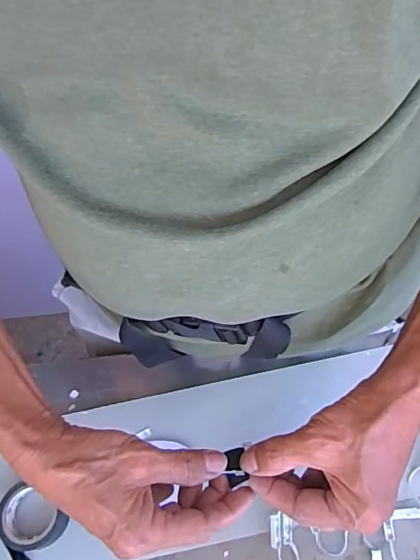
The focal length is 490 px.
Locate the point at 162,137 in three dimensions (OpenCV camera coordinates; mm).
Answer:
(-24, -75, 260)

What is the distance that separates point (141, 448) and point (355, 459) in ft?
0.447

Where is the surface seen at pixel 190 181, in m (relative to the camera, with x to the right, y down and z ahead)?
(-0.010, -0.053, 0.265)

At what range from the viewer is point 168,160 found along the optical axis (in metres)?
0.266

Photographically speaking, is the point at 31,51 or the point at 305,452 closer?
the point at 31,51

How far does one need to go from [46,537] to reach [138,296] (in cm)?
25.5

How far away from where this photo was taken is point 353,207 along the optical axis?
287mm

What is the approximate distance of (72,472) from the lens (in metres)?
0.298

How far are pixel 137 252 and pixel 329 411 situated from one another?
15.7cm

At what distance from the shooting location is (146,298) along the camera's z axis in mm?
312

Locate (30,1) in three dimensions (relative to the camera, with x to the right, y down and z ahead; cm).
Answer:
(-6.9, -10.7, 19.8)

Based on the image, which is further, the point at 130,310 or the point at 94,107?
the point at 130,310

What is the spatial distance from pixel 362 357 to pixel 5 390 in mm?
320

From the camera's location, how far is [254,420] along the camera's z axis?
0.464 meters

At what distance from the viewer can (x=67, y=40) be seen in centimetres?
21.1

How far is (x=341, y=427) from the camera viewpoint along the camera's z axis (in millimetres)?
295

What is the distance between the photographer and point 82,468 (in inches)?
11.77

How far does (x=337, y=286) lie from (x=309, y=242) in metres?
0.047

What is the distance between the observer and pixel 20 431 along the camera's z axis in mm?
308

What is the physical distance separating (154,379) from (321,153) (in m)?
0.330

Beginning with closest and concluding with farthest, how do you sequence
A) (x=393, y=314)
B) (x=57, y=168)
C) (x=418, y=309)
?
1. (x=57, y=168)
2. (x=418, y=309)
3. (x=393, y=314)

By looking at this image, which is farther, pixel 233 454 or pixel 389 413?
pixel 233 454

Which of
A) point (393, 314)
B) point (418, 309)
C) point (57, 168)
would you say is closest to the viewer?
point (57, 168)
